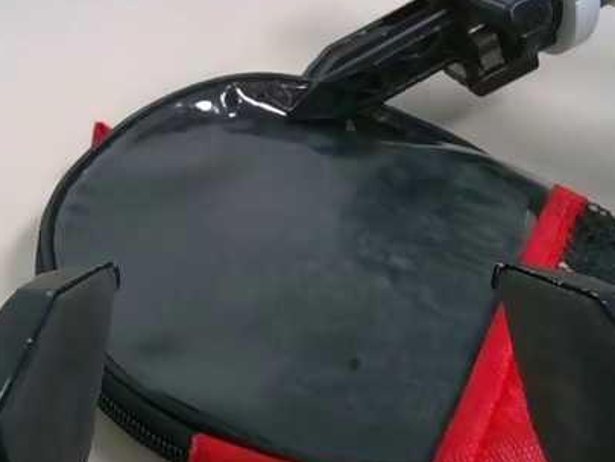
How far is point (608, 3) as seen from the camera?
0.882ft

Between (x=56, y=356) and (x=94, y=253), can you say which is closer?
(x=56, y=356)

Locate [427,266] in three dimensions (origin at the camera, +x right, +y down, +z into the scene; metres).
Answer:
(0.042, 0.013, 0.217)

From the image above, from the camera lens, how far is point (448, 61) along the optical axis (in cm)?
27.0

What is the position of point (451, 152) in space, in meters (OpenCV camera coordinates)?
(0.060, -0.033, 0.257)

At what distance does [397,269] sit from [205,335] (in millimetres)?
72

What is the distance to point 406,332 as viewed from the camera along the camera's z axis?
7.75 inches

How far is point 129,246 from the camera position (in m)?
0.202

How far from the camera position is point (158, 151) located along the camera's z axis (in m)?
0.237

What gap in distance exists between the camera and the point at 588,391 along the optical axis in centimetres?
7.8

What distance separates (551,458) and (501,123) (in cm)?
24.9

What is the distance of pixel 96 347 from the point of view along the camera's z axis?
0.090 m

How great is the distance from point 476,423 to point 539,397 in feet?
0.270

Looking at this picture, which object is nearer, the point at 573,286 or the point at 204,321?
the point at 573,286

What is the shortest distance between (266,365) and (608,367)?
118mm

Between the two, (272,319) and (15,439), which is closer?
(15,439)

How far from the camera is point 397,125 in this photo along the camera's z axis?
0.894 feet

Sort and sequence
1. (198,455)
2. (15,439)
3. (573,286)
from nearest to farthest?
(15,439)
(573,286)
(198,455)

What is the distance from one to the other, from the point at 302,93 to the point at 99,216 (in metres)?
0.108

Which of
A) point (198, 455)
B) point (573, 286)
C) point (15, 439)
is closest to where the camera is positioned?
point (15, 439)

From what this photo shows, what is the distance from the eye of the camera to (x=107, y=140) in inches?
9.30

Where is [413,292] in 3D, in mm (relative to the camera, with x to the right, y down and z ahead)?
(36, 21, 209)

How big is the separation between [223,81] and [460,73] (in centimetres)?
10.7
